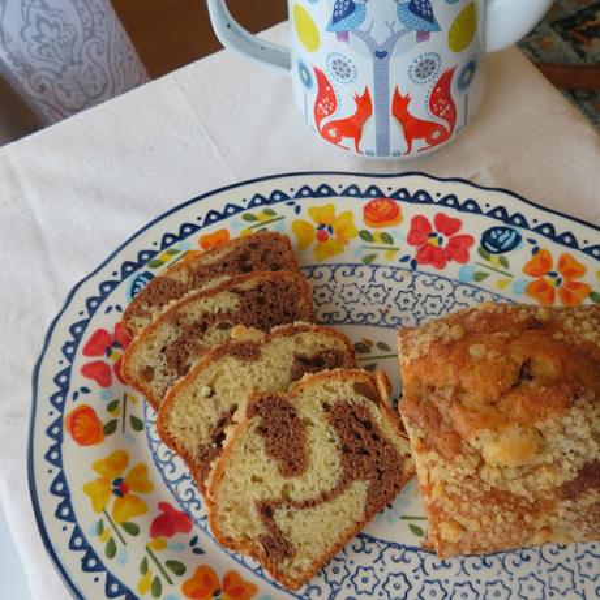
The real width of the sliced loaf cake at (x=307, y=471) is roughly 95 millimeters.
